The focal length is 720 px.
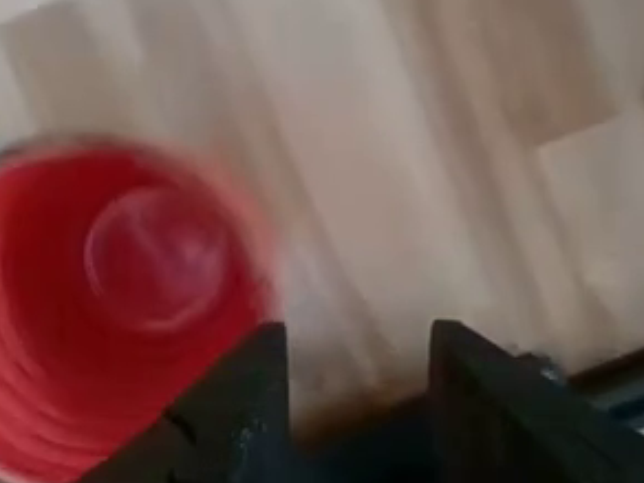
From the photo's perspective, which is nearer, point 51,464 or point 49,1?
point 51,464

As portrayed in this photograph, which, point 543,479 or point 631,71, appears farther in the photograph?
point 631,71

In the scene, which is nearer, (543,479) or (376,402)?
(543,479)

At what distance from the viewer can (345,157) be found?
0.260m

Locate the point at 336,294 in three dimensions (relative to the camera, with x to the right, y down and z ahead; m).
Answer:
(0.005, 0.020, 0.268)

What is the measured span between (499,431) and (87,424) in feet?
0.457

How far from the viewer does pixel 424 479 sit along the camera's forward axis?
0.245 meters

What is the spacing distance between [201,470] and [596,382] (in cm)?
24.2

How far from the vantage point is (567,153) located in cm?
26.4

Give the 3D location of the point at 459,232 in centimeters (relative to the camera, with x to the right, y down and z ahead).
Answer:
(5.1, -0.3, 26.6)

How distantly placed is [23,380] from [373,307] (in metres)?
0.129

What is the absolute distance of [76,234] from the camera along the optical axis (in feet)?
0.789

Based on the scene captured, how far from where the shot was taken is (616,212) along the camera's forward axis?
0.268 m

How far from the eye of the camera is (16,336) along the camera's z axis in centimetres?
19.6

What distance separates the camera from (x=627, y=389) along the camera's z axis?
0.263 m

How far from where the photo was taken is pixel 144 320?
0.254 m

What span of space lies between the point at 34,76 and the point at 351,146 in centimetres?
11.6
